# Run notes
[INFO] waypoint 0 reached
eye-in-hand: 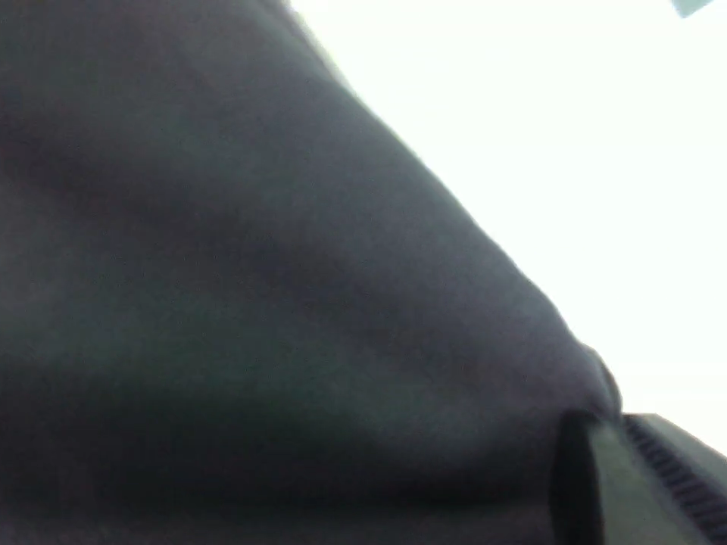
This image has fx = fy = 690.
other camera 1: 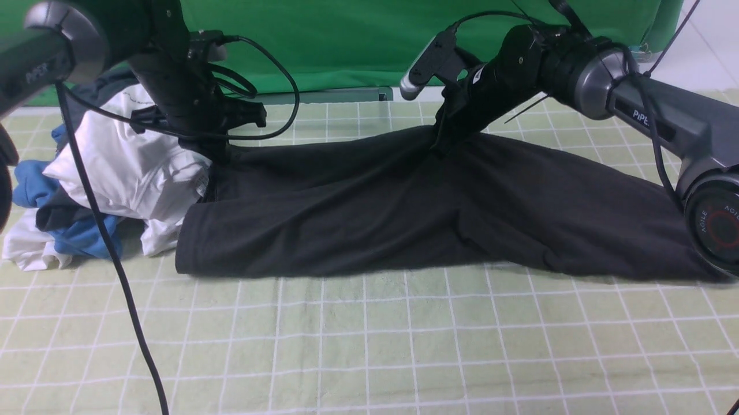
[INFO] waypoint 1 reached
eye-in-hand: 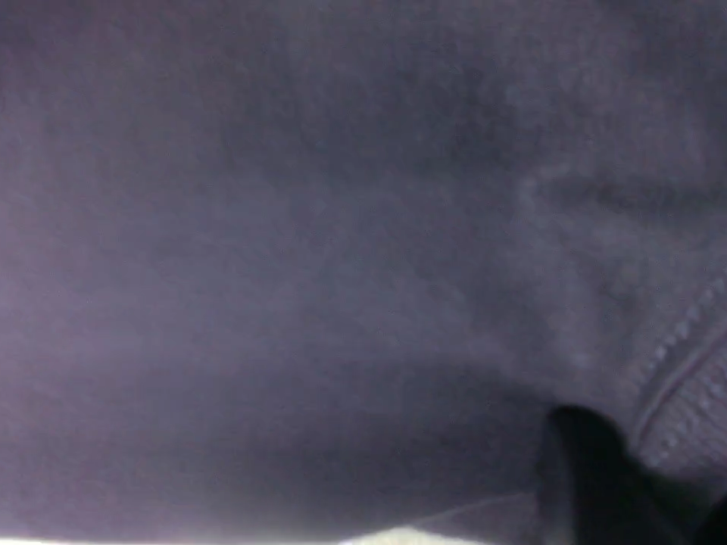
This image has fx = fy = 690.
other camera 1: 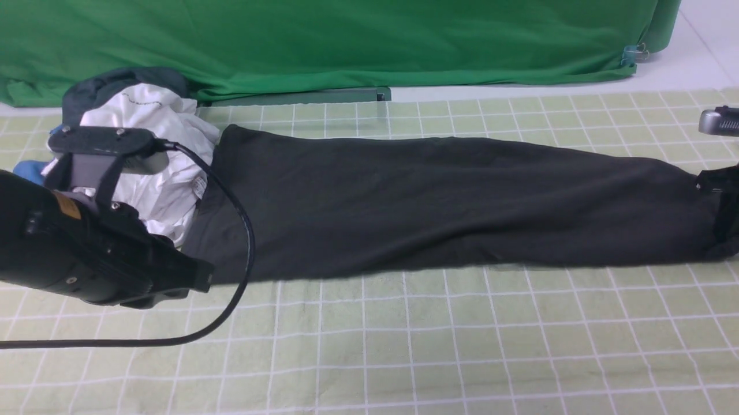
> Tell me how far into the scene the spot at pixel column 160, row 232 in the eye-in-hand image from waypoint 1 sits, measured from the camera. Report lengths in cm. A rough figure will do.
Roughly 12 cm.
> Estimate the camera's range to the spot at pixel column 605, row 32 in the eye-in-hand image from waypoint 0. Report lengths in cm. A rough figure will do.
Looks like 18 cm.
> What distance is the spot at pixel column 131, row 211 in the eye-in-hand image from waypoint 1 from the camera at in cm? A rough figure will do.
Approximately 12 cm.
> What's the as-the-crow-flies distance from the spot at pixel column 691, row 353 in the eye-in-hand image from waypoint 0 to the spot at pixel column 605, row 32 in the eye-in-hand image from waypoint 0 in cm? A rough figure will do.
Roughly 9 cm.
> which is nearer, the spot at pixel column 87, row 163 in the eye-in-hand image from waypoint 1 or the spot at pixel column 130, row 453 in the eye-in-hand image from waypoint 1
Closer: the spot at pixel column 87, row 163 in the eye-in-hand image from waypoint 1
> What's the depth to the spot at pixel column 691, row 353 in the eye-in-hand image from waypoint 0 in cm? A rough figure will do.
It's about 17 cm away.
